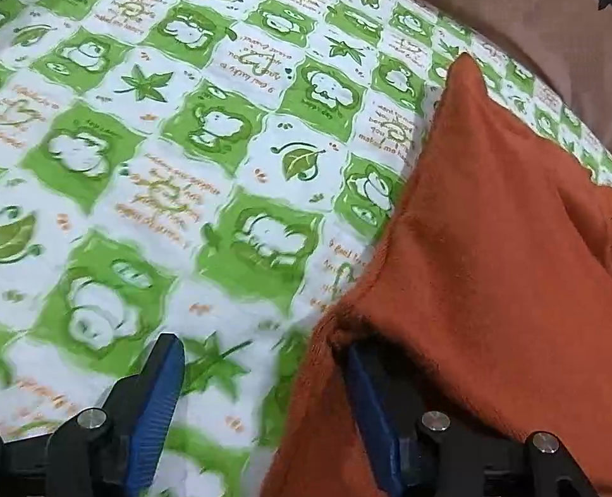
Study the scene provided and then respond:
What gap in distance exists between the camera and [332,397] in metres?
0.12

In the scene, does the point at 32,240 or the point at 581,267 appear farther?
the point at 581,267

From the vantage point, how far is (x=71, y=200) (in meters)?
0.12

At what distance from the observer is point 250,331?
0.408ft

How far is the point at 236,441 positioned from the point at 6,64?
7.53 inches

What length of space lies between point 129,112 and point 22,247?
0.07 meters

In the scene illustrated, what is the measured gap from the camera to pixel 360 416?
9.7cm

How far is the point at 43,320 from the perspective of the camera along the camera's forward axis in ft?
0.32

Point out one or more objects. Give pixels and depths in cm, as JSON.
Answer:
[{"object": "rust-orange knitted garment", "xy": [517, 262], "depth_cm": 16.3}, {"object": "green-and-white patterned sheet", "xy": [68, 174], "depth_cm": 12.2}]

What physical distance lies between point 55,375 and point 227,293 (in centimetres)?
6.2

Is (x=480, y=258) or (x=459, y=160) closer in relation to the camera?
(x=480, y=258)

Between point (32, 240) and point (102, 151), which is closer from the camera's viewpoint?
point (32, 240)

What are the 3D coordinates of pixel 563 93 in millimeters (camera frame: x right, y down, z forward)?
(278, -160, 326)

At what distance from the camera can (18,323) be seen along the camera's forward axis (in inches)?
3.60

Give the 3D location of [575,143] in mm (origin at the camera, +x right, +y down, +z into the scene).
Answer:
(279, -104, 320)

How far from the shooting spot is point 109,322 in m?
0.11

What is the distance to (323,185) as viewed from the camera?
0.17 m

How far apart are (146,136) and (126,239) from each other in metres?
0.05
